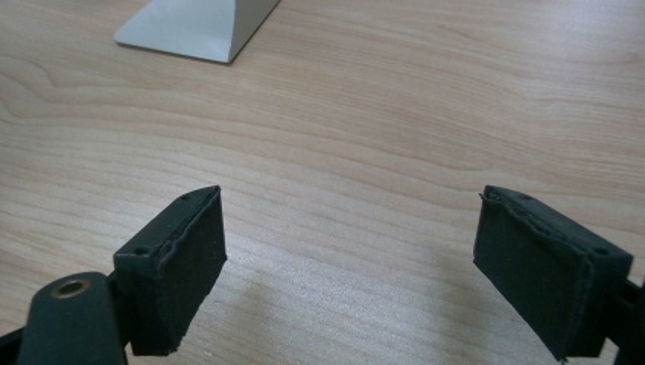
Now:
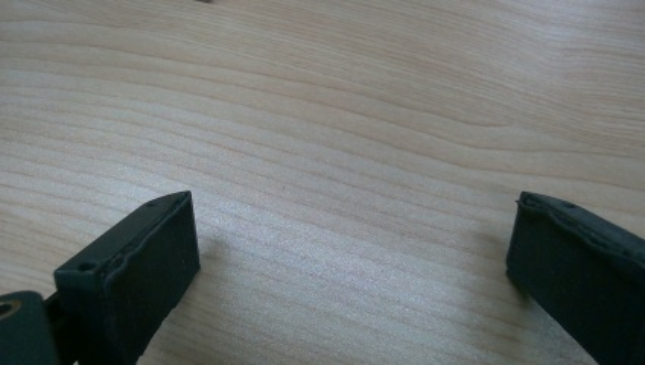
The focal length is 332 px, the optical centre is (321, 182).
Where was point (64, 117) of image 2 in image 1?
[107, 166]
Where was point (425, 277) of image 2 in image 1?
[410, 306]
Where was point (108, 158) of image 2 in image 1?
[141, 201]
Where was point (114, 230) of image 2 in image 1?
on the gripper
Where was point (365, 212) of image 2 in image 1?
[358, 247]
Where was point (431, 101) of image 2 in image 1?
[418, 148]
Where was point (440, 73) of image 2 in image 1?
[427, 123]
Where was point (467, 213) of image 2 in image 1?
[449, 249]
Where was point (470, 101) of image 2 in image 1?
[454, 147]
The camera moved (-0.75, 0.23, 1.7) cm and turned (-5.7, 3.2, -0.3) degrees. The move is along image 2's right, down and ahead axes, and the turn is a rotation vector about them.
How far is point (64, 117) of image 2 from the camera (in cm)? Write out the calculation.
Match in image 1: (107, 166)
Lens distortion: small
With the camera's turn undone = (107, 166) rotated by (5.7, -3.2, 0.3) degrees = (78, 130)
Disparity in x = 78 - 64 = 14 px
Pixels from centre = 78 - 321 = -243 px
Depth = (focal length × move right - pixels from centre × move ahead) / disparity = (332 × (-0.75) - (-243) × 1.7) / 14 = (-249 - (-413.1)) / 14 = 164.1 / 14 = 11.7 cm
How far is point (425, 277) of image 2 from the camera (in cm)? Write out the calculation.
Match in image 1: (410, 306)
Lens distortion: small
With the camera's turn undone = (410, 306) rotated by (5.7, -3.2, 0.3) degrees = (387, 269)
Disparity in x = 387 - 425 = -38 px
Pixels from centre = 387 - 321 = 66 px
Depth = (focal length × move right - pixels from centre × move ahead) / disparity = (332 × (-0.75) - 66 × 1.7) / (-38) = (-249 - 112.2) / (-38) = -361.2 / (-38) = 9.5 cm
